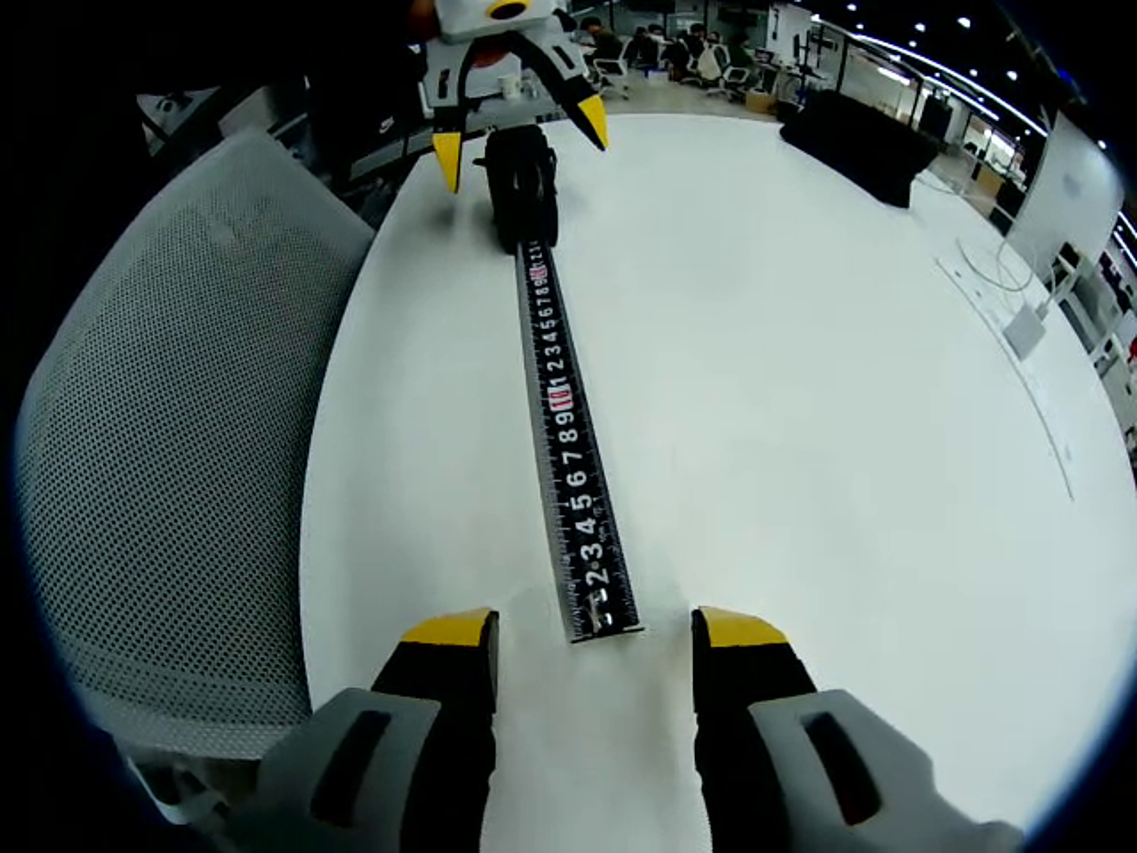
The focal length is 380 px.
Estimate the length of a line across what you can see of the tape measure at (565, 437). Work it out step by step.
Actual span ≈ 2.7 cm
Endpoints: (534, 445), (592, 432)
Span in pixels = √((592 − 534)² + (445 − 432)²) = 59 px
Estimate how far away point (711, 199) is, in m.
0.275
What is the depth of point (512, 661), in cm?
12.9
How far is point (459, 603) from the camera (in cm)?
14.1
